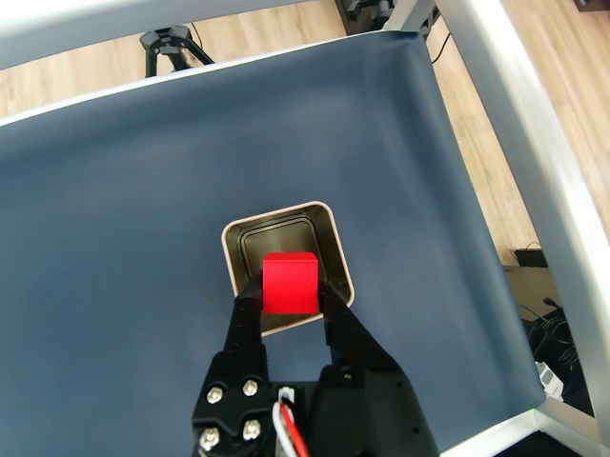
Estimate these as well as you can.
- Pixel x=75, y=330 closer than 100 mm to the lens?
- no
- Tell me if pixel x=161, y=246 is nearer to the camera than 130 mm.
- no
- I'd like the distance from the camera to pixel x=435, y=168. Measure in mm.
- 279 mm
